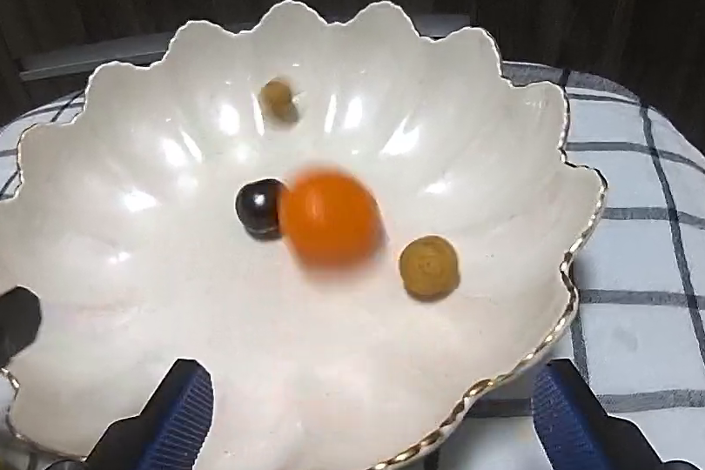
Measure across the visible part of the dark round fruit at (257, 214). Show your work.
Actual size ≈ 2.9 cm
Opposite edges: (257, 238), (259, 180)
Size in pixels = √((259 - 257)² + (238 - 180)²) = 58 px
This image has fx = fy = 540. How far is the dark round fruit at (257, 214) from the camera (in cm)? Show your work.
Depth = focal length · actual size / size in pixels = 540 · 2.9 / 58 = 27.0 cm
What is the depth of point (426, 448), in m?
0.13
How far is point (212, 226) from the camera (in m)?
0.28
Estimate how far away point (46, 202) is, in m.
0.25
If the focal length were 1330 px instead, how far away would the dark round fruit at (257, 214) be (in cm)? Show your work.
Depth = focal length · actual size / size in pixels = 1330 · 2.9 / 58 = 66.5 cm
